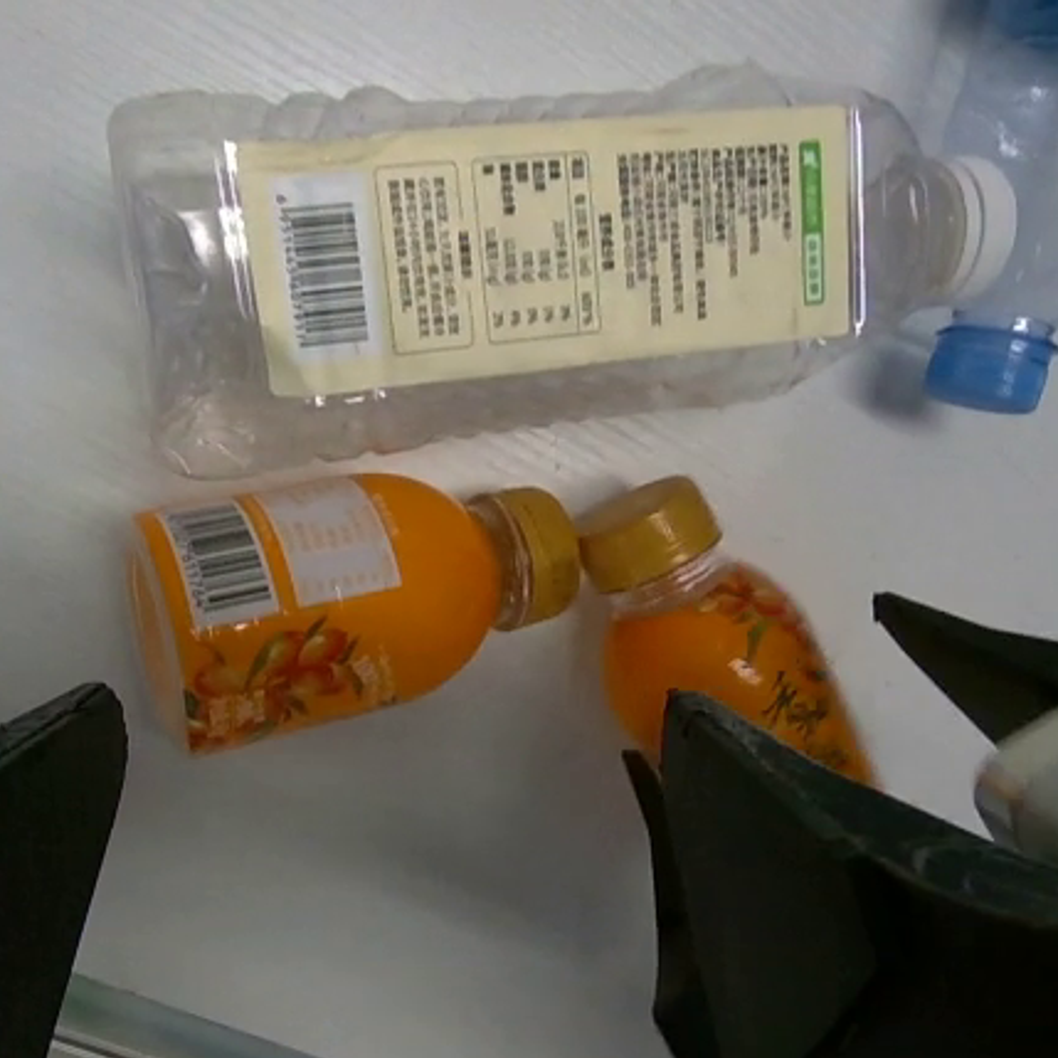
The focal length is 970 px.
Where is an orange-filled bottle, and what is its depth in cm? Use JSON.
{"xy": [329, 598], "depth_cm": 22.6}
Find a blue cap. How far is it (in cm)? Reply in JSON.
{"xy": [987, 368], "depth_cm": 28.0}
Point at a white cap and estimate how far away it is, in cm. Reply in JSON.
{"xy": [987, 191], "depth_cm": 25.2}
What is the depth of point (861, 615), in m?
0.33
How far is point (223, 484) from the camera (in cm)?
28.0
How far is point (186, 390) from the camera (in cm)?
20.8
